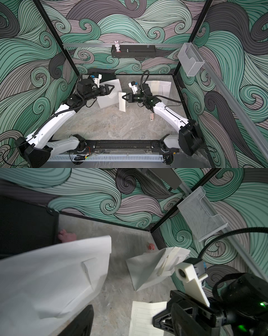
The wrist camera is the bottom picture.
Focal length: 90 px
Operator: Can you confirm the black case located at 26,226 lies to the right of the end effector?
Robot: Nope
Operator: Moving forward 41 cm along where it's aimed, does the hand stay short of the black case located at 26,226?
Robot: Nope
